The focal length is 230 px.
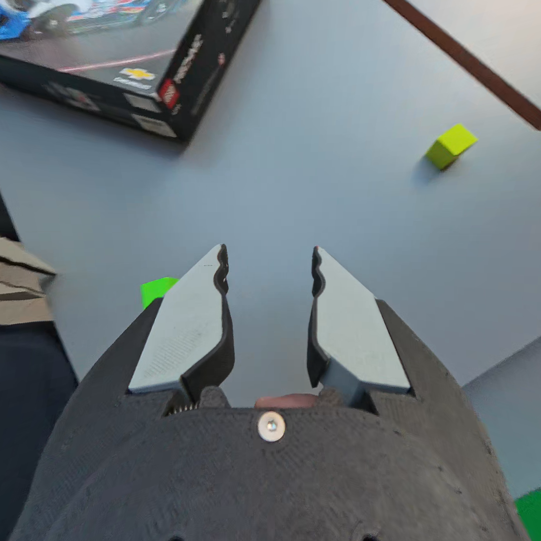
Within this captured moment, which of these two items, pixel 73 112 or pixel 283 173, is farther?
pixel 73 112

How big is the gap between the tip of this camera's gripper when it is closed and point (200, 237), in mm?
158

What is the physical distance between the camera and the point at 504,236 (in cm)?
22.9

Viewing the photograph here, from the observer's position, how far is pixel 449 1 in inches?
10.86

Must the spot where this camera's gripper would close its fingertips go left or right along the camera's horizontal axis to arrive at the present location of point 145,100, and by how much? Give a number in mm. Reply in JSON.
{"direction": "left", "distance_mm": 133}

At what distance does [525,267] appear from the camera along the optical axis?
222mm

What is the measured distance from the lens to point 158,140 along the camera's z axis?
313 mm

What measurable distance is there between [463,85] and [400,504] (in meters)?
0.387

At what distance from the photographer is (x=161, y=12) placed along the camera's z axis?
0.252 m

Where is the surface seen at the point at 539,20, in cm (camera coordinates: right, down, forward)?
(30.2, -28.0, 25.5)

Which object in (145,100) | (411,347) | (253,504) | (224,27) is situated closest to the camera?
(253,504)

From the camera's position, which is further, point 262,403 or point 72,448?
point 262,403

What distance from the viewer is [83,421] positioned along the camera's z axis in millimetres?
54

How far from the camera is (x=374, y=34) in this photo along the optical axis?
286 millimetres

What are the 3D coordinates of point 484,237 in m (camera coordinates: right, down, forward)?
(0.219, -0.034, 0.232)

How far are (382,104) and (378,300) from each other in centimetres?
29.0

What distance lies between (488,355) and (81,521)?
0.301 metres

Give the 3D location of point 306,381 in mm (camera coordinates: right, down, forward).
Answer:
(38, 116, 237)

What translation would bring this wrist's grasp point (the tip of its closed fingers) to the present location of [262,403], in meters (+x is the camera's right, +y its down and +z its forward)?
(-0.007, 0.143, 0.068)

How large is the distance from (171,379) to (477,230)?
0.304 meters

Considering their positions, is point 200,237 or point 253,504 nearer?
point 253,504

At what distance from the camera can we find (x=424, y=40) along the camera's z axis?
274 mm

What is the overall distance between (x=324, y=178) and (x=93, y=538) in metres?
0.292

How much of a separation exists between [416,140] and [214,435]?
331mm

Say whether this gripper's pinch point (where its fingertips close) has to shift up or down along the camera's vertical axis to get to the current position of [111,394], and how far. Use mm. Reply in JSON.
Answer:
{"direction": "down", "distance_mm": 46}

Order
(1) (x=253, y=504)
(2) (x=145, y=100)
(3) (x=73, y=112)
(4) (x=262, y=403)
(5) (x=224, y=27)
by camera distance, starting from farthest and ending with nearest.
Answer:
(3) (x=73, y=112), (5) (x=224, y=27), (2) (x=145, y=100), (4) (x=262, y=403), (1) (x=253, y=504)

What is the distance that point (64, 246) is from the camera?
31.1 centimetres
